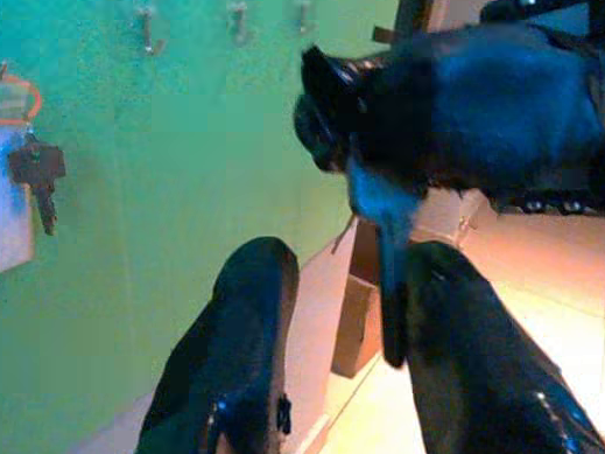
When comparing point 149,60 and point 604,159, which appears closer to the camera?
point 604,159

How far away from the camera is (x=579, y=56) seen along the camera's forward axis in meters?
0.090

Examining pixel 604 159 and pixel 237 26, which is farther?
pixel 237 26

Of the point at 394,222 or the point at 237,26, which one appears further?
the point at 237,26

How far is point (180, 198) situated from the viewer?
0.373 m

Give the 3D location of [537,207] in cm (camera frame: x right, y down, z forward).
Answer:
(6.4, -0.5, 12.7)

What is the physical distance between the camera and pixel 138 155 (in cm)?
32.1

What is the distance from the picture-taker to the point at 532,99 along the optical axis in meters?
0.080

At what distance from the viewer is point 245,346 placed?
2.57 inches

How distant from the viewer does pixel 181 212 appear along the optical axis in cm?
37.8

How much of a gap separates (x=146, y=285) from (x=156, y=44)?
0.586 feet

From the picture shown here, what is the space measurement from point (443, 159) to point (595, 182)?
62 mm

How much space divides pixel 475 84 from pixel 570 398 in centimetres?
4.8

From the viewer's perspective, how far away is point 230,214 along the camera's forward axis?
17.19 inches

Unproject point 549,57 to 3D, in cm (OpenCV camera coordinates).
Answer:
(4.3, -2.9, 8.1)

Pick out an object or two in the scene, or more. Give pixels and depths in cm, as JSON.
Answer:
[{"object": "keys", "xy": [35, 174], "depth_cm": 25.4}]

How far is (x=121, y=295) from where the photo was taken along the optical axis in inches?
13.92

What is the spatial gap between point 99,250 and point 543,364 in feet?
1.012
